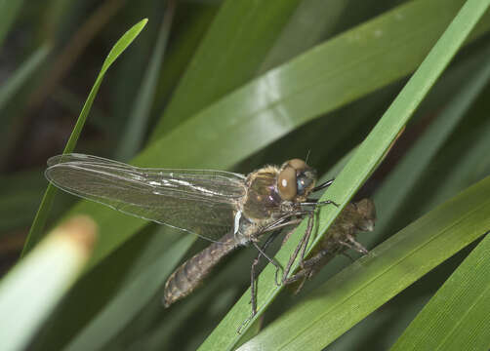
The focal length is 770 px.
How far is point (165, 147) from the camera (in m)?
0.160
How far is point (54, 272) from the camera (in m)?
0.105
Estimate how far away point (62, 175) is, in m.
0.144
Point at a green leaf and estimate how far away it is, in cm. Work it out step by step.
Pixel: (76, 133)
Endpoints: (21, 253), (142, 19)
Size in the image = sqrt((142 - 21)^2 + (253 - 19)^2) = 263 px
Real size: about 4.4 cm
Distance from the camera = focal length * real size / size in the image = 770 * 4.4 / 263 = 12.9 cm
